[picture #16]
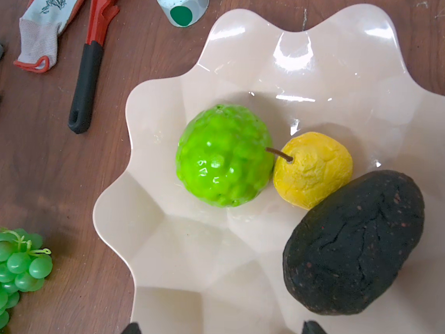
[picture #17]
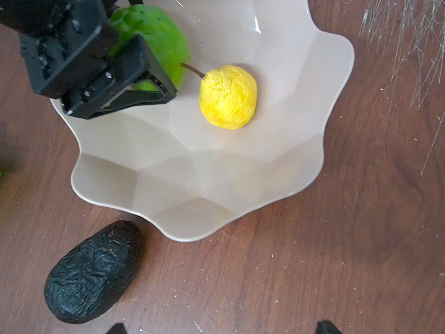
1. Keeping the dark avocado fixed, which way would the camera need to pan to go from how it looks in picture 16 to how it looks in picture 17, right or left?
right
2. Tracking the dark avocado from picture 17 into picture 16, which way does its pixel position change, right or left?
right
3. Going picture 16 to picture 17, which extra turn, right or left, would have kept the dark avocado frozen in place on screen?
left
